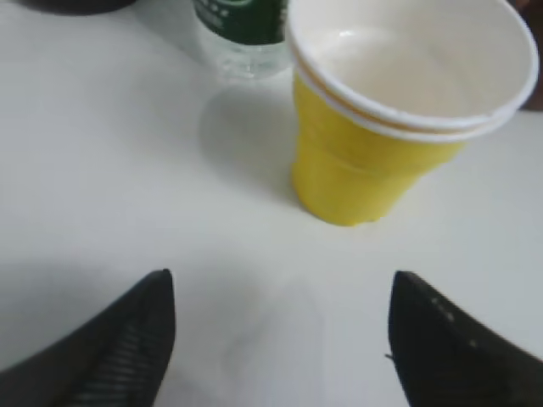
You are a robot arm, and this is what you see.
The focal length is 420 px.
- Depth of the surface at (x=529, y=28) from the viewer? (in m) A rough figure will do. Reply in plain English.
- Seen from the camera, the surface at (x=529, y=28) lies at a depth of 0.19 m.
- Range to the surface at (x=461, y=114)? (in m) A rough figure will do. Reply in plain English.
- The surface at (x=461, y=114) has a depth from the camera of 0.13 m.
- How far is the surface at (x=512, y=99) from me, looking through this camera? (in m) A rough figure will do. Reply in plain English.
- In this image, the depth of the surface at (x=512, y=99) is roughly 0.11 m.
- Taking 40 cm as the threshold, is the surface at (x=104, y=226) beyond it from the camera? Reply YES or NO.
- NO
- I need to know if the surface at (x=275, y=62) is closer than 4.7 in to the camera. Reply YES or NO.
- NO
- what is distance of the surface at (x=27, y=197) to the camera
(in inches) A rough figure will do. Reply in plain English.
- The z-distance from the camera to the surface at (x=27, y=197) is 7 in.
